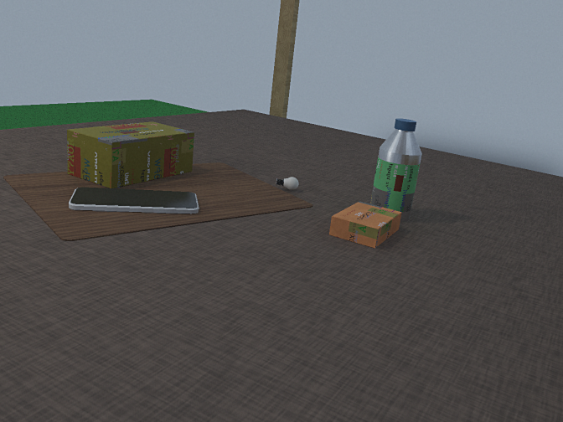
what is distance between the box at (128, 153) and the bottle at (397, 169)
A) 13 cm
B) 18 cm
C) 26 cm
D) 38 cm
=> D)
What is the distance between the camera and the bottle at (397, 169)?
A) 75 cm
B) 156 cm
=> A)
Tell me how far into the scene the box at (128, 153) sits, measured from the camera.
A) 647 cm
B) 157 cm
C) 319 cm
D) 77 cm
=> D)
distance from camera to the spot at (383, 181)?
A) 76 cm
B) 256 cm
C) 114 cm
D) 171 cm
=> A)
Estimate the distance between the camera and the spot at (130, 174).
A) 79 cm
B) 53 cm
C) 117 cm
=> A)
In the actual world, the spot at (421, 192) is how far from the phone at (133, 201)?
A) 19 cm
B) 51 cm
C) 31 cm
=> B)
